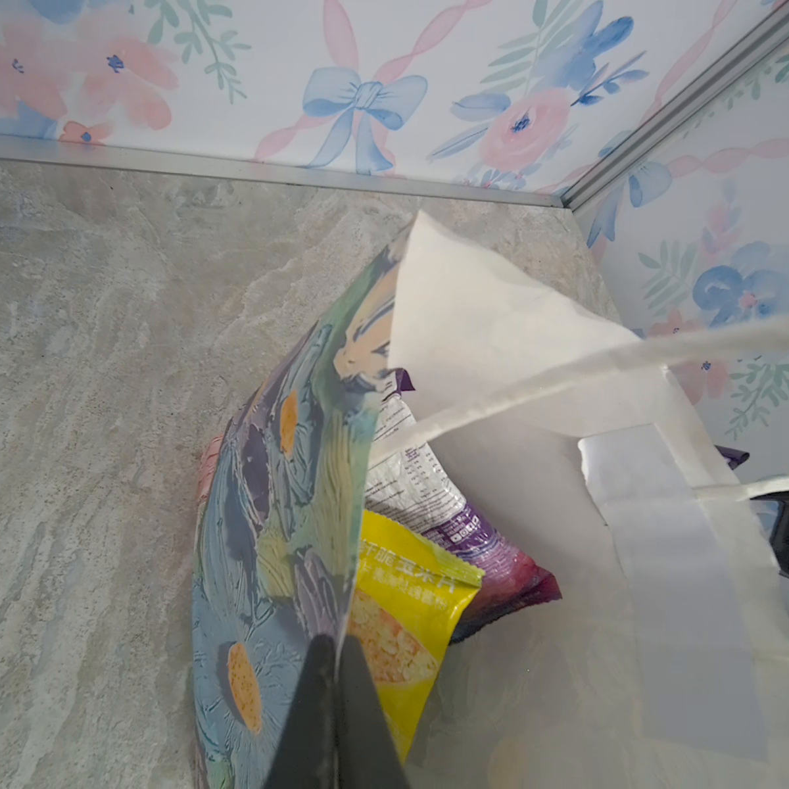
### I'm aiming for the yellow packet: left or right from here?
right

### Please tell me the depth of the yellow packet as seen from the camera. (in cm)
19.7

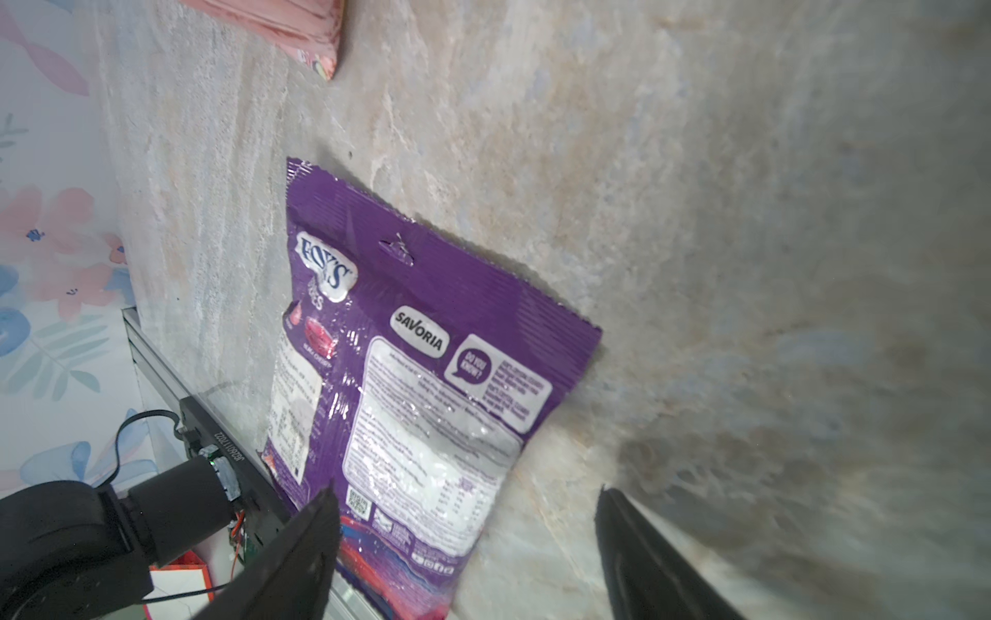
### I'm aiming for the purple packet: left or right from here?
left

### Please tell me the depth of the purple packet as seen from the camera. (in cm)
10.8

